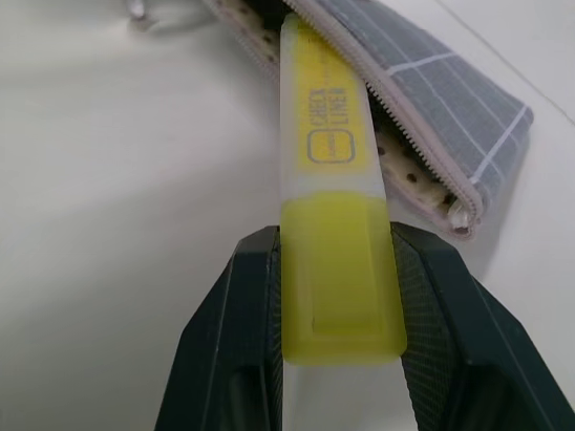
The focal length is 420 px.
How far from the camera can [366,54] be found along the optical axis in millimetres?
131

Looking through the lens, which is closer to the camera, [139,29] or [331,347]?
[331,347]

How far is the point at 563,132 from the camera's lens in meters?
0.26

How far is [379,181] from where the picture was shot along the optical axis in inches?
4.01

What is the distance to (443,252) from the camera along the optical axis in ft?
0.25

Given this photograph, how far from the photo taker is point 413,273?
76mm

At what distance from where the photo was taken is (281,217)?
0.10 metres

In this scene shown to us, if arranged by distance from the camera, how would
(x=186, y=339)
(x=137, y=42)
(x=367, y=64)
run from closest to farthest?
(x=186, y=339) → (x=367, y=64) → (x=137, y=42)

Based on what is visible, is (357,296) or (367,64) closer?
(357,296)

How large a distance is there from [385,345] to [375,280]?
0.042 ft

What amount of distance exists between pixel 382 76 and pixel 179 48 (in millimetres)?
120

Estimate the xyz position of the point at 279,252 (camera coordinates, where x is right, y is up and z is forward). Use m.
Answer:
(-0.002, -0.008, 0.088)

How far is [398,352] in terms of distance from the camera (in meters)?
0.08

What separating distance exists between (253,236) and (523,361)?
54 millimetres

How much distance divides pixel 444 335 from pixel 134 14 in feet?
0.71

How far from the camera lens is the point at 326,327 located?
0.256 ft

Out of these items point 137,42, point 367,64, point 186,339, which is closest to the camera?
point 186,339

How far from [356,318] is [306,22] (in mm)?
104

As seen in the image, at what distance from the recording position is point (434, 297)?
0.07m

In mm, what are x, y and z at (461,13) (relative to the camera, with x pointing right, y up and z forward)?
(133, 155, 312)

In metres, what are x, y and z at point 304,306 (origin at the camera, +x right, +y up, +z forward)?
(0.003, -0.018, 0.081)

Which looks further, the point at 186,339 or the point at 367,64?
the point at 367,64

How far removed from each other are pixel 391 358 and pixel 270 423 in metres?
0.03
